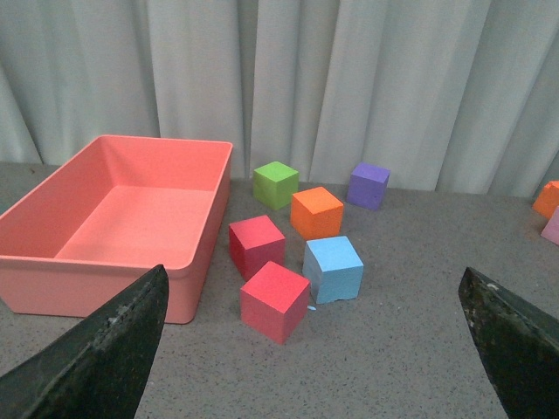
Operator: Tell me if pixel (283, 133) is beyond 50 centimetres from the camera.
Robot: yep
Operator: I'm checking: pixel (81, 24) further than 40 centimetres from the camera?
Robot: yep
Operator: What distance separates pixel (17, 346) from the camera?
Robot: Its depth is about 38.1 centimetres.
